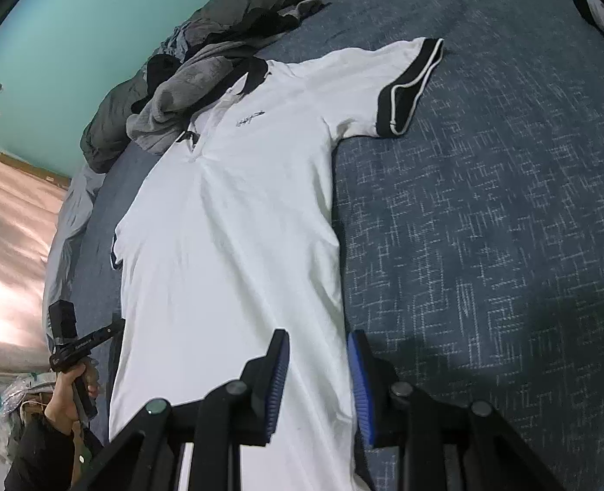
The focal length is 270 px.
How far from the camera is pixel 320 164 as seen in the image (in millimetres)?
261

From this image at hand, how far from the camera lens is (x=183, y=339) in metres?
0.292

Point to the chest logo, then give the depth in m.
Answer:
[249, 118], 0.382 m

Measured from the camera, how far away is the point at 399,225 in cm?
20.0

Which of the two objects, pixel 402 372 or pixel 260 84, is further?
pixel 260 84

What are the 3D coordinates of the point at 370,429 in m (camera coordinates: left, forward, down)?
(-0.022, 0.070, 0.059)

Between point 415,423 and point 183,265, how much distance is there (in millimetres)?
344

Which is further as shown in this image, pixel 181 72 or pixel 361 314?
pixel 181 72

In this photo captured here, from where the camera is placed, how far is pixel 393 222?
204 mm

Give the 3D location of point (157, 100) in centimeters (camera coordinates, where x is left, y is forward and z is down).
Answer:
(34.1, 49.4, -34.6)

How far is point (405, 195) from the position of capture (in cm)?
20.7

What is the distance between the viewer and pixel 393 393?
81 millimetres

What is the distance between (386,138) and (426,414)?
240 mm

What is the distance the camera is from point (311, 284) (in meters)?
0.211

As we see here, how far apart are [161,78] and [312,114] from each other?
775 mm

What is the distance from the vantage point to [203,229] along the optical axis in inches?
13.43

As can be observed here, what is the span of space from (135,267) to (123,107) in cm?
99.1

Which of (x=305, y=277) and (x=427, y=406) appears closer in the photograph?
(x=427, y=406)
